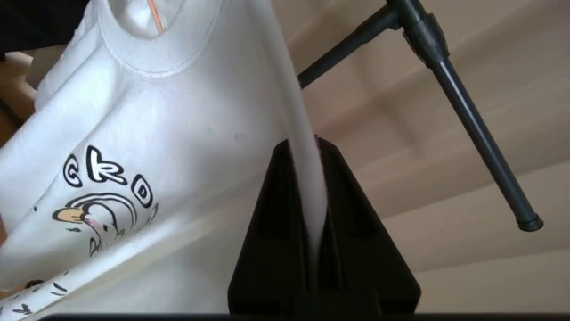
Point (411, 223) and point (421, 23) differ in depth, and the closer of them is point (421, 23).
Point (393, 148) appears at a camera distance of 61.4 cm.
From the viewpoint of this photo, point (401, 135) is 59.3 cm away.
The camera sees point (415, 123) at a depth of 56.6 cm.
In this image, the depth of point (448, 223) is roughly 61.8 cm.
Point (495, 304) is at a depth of 63.3 cm.
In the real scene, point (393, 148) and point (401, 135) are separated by 3.4 cm, point to point.
